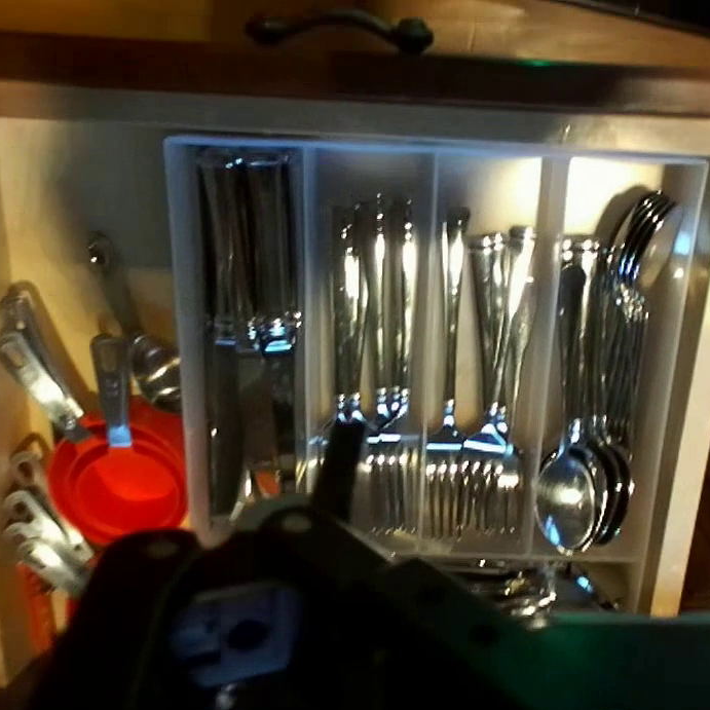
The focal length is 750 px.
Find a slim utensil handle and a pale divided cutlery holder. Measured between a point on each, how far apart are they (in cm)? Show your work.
Slim utensil handle: pixel (13, 350), depth ≈ 44.6 cm
Pale divided cutlery holder: pixel (557, 191), depth ≈ 43.3 cm
Difference in the image plane ≈ 33.2 cm
Depth difference = 44.6 - 43.3 = 1.3 cm
Straight-line distance = √(difference in the image plane² + depth difference²) = √(33.2² + 1.3²) = 33.2 cm
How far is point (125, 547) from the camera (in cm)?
10.7
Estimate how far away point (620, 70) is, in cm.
38.4
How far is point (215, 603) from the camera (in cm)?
10.9
